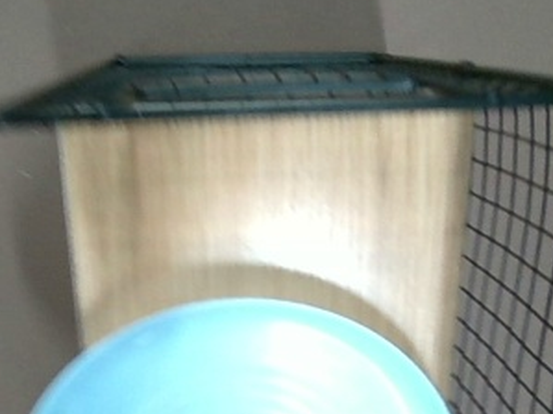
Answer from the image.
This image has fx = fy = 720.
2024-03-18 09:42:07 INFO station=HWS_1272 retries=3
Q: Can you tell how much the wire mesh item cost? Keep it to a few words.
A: No, can't tell its price.
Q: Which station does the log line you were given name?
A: The log line names station HWS_1272.
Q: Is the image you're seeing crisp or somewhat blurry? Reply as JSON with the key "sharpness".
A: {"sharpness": "somewhat blurry"}
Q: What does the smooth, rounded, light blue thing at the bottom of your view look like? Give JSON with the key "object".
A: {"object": "a plate or shallow bowl"}
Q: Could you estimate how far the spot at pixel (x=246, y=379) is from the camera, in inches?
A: 11.2 inches
